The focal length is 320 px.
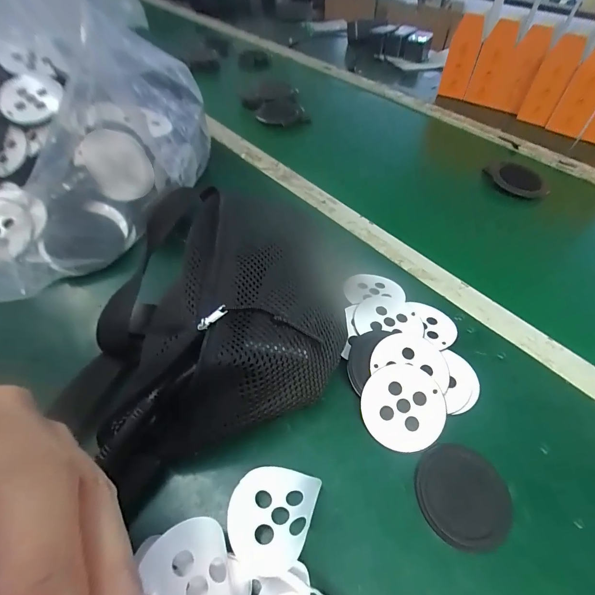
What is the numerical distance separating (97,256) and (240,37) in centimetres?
89.9

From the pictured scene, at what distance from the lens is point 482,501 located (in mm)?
202

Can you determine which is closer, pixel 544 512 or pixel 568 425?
pixel 544 512

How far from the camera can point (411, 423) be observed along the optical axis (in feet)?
0.75

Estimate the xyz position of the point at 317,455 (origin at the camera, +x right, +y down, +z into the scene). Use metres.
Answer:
(0.016, 0.111, 0.225)

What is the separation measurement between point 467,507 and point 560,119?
724 mm

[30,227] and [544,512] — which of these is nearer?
[544,512]

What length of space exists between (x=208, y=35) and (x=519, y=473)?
135.3cm

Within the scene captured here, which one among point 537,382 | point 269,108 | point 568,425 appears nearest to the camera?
point 568,425

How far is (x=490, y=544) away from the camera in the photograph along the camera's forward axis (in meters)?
0.19

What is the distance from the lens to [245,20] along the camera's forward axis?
1048mm

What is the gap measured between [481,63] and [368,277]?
0.63 metres

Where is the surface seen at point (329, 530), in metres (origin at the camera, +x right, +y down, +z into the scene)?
(0.021, 0.145, 0.197)

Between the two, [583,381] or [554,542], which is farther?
[583,381]

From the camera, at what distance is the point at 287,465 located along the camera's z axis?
220 mm

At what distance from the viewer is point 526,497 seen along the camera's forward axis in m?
0.20

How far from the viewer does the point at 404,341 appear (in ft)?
0.86

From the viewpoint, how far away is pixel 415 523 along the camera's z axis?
0.20 meters

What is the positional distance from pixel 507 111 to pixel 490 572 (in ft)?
2.59

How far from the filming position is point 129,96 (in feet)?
1.20

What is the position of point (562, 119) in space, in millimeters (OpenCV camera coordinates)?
(506, -337, 578)

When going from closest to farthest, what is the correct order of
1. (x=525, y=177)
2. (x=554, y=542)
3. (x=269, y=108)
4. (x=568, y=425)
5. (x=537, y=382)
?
(x=554, y=542), (x=568, y=425), (x=537, y=382), (x=525, y=177), (x=269, y=108)

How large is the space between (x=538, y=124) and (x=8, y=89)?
0.84 m
